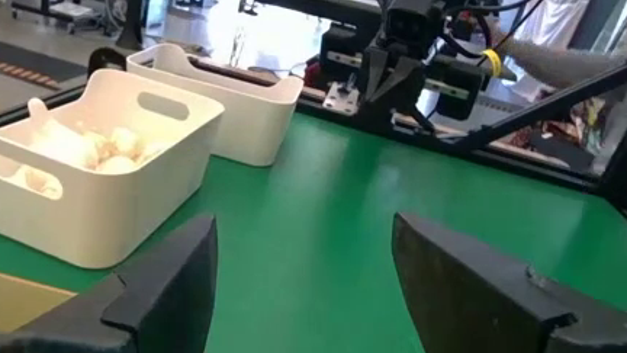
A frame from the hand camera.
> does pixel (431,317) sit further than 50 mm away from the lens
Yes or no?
Yes
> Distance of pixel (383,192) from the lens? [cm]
56.4 cm from the camera.
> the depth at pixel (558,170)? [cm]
I'd say 77.0 cm.
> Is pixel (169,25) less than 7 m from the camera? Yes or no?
Yes
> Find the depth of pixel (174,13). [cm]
It's roughly 440.8 cm from the lens.
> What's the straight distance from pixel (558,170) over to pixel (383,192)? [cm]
Around 36.1 cm, point to point.
